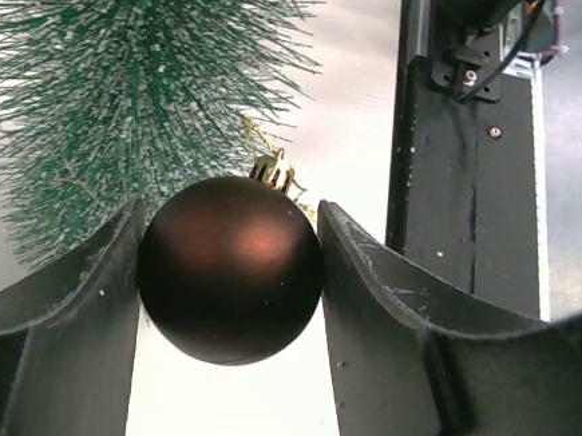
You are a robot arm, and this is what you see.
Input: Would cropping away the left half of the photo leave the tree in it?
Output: No.
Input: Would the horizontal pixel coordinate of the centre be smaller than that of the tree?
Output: No.
